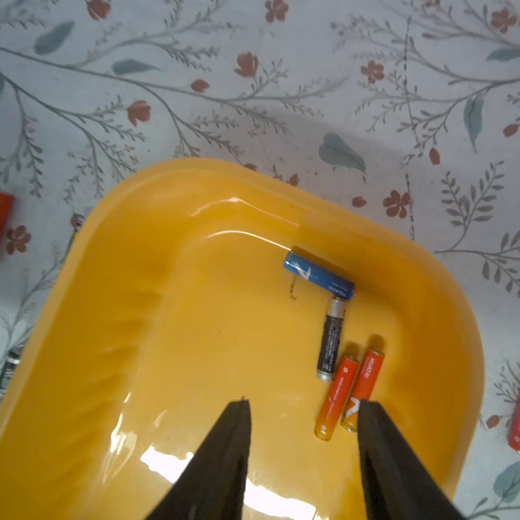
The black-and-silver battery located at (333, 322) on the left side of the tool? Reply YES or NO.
NO.
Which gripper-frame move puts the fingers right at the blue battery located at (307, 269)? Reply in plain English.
The gripper-frame move from the fingertips to the blue battery located at (307, 269) is 2 mm to the right, 6 mm up and 84 mm forward.
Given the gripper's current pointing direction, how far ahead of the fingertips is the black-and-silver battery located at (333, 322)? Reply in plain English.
The forward offset of the black-and-silver battery located at (333, 322) from the gripper's fingertips along the tool axis is 72 mm.
